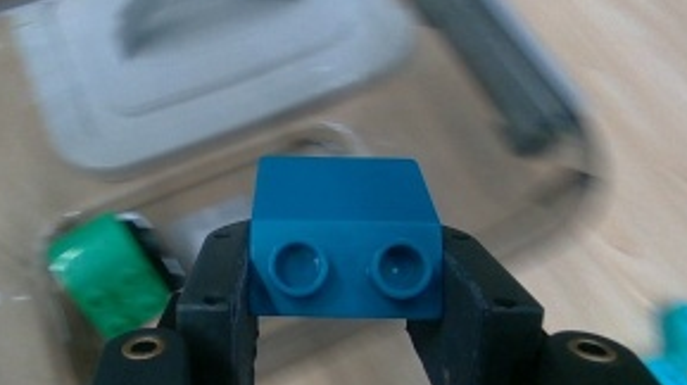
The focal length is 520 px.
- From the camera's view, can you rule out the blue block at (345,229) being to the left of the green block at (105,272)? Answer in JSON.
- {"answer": "yes"}
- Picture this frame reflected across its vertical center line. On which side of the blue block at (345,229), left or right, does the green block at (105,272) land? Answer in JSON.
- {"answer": "right"}
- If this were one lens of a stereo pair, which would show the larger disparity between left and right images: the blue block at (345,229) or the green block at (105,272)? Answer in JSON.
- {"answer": "the blue block"}
